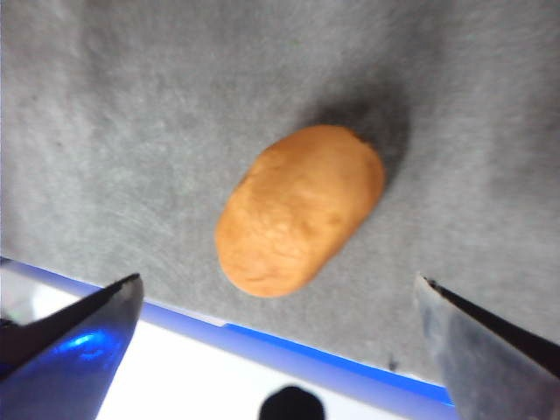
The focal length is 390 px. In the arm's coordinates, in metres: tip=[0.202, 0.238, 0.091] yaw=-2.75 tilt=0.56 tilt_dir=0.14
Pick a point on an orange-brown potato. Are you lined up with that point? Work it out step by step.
Orange-brown potato: pixel (304, 196)
Where the gripper would land: (337, 250)
Offset right in the picture ≈ -0.012 m
Offset up in the picture ≈ 0.024 m
Picture right, in the arm's axes = (cos(yaw), sin(yaw)) = (cos(-2.75), sin(-2.75)) = (-0.924, -0.382)
Picture up, in the arm's axes = (-sin(yaw), cos(yaw)) = (0.382, -0.924)
Move = offset right × picture right + offset up × picture up = -0.012 × (-0.924, -0.382) + 0.024 × (0.382, -0.924) = (0.020, -0.018) m
Target = tip + move = (0.202, 0.238) + (0.020, -0.018) = (0.222, 0.220) m
Length of the move = √(0.020² + (-0.018)²) = 0.027 m
Lined up (within 0.02 m)? 0.027 ≥ 0.02, so no
